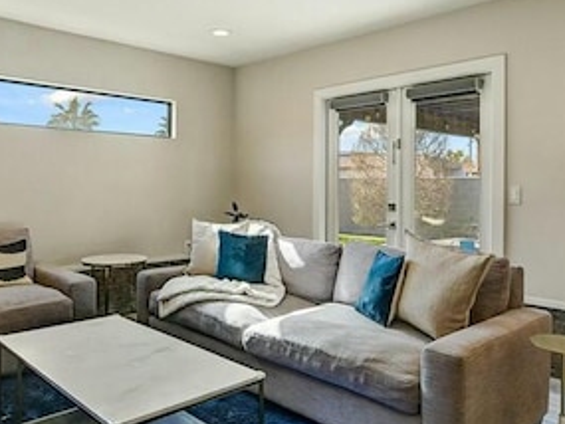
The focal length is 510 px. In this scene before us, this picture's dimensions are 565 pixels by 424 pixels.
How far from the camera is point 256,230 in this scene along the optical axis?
145 inches

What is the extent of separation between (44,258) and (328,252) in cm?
233

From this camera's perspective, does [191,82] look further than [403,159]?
Yes

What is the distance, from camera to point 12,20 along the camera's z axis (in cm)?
377

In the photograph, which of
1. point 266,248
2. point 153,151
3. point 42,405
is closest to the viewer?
point 42,405

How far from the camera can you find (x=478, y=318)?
262 cm

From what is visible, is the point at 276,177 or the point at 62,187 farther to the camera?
the point at 276,177

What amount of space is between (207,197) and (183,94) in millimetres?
1069

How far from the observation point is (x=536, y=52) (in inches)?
134

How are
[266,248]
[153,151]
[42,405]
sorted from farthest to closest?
[153,151] → [266,248] → [42,405]

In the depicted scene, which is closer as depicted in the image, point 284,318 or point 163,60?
point 284,318

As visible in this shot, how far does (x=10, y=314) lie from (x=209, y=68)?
3.16 m

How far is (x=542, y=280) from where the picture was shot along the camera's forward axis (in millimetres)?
3428

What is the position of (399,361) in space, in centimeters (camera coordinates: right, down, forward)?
(48, 63, 227)

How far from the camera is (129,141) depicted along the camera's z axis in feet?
15.0

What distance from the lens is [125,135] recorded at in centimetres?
456

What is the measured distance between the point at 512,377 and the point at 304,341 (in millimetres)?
921

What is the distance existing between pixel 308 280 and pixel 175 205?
203 cm

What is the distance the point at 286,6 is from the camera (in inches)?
142

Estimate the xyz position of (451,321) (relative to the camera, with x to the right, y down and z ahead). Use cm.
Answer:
(77, 51, 249)

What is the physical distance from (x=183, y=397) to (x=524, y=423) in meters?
1.62

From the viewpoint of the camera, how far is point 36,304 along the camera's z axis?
10.2 ft

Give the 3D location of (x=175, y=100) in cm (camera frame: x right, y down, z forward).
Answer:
(-108, -111, 490)
